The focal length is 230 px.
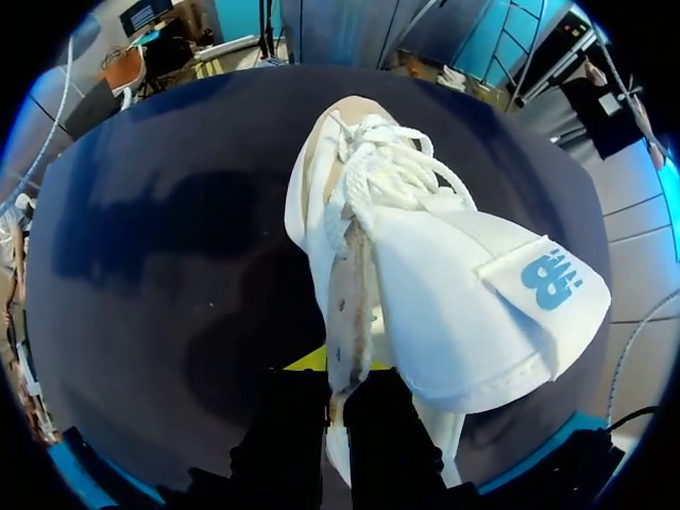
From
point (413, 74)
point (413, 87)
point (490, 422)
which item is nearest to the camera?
point (490, 422)

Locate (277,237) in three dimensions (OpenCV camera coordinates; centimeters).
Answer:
(-5.1, -1.9, 18.4)

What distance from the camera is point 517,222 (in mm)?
217

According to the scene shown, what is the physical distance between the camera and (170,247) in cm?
17.2

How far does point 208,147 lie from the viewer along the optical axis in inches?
7.52

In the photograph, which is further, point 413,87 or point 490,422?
point 413,87

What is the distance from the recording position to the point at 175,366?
0.511ft

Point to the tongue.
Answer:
(477, 307)

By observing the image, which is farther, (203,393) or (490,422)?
(490,422)

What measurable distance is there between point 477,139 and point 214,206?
1.079 ft

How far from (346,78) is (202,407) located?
0.411 m

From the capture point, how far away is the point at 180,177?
18.3cm

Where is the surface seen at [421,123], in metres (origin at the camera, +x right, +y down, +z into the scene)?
(0.100, -0.164, 0.221)

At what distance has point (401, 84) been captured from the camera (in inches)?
9.08

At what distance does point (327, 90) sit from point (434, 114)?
0.138 meters

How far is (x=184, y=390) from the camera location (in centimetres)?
15.2

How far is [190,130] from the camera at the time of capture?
192mm
